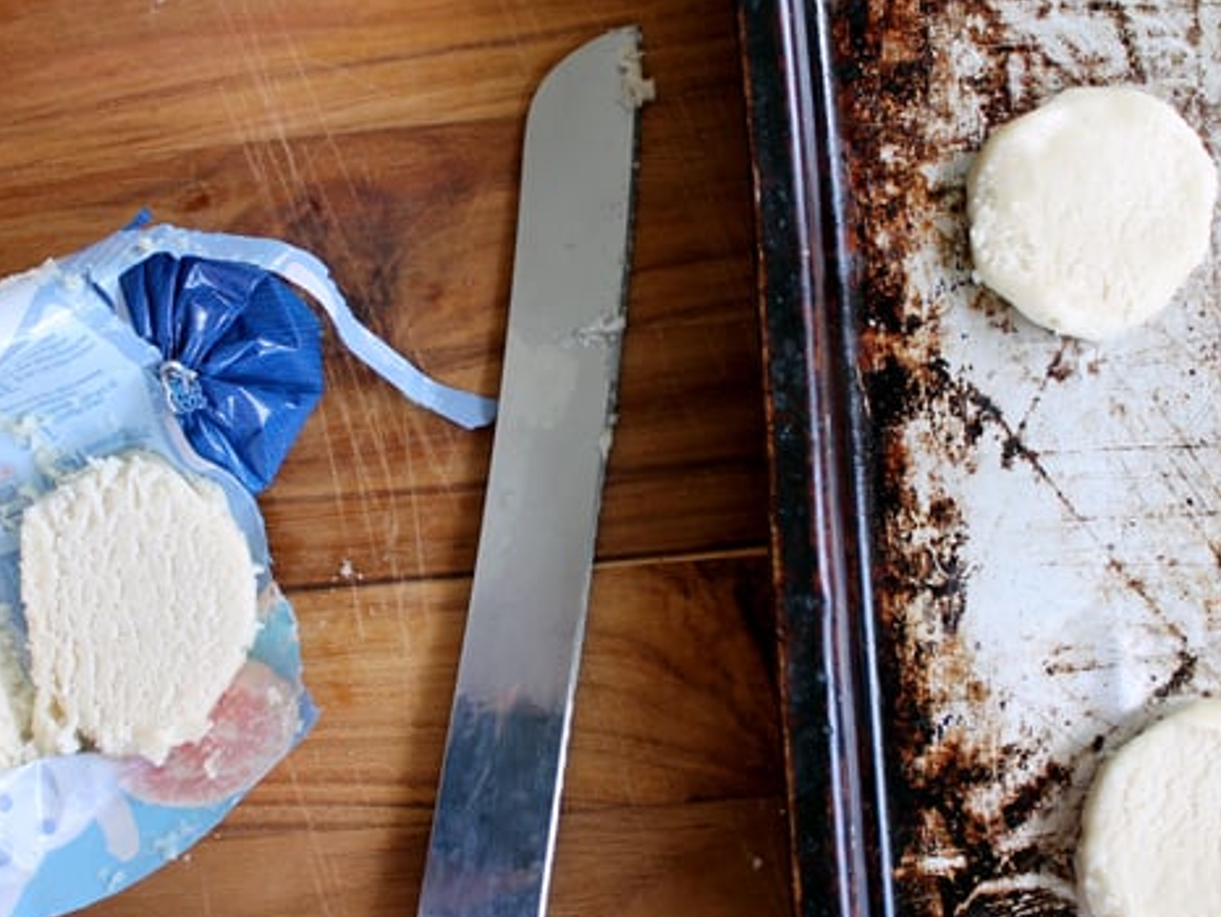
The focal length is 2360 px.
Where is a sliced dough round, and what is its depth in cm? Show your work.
Position in the image: (134, 606)
Edges: (121, 755), (145, 454)
Size in pixels = sqrt((145 - 121)^2 + (755 - 454)^2) = 302 px
Physical size ≈ 6.3 cm
Distance from the camera = focal length * physical size / size in pixels = 2360 * 6.3 / 302 = 49.2 cm
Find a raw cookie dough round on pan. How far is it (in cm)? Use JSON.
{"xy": [1219, 847], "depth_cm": 46.2}
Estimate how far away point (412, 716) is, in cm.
50.5
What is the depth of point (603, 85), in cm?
50.3
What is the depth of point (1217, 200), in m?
0.473
